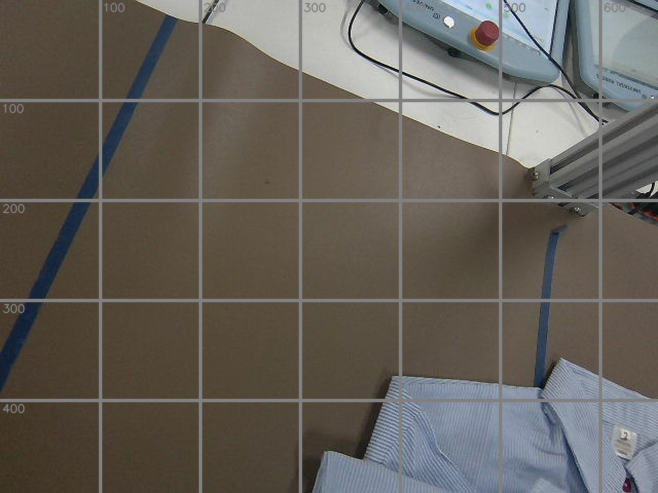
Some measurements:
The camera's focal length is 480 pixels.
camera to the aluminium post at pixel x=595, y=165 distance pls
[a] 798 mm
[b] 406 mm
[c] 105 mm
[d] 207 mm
[b]

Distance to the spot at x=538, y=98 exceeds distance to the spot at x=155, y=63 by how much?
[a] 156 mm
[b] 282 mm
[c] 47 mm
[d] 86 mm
[b]

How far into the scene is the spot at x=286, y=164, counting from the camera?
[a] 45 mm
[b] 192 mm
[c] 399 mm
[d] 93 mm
[c]

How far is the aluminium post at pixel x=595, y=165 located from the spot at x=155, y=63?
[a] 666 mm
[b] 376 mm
[b]

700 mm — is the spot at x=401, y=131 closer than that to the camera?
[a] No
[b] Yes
[b]

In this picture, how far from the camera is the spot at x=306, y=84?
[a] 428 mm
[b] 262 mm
[a]

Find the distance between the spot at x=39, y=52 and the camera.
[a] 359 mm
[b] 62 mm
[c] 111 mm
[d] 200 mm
[a]

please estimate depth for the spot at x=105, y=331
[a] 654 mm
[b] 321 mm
[b]

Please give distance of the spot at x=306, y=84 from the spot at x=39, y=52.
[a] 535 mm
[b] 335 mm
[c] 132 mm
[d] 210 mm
[d]

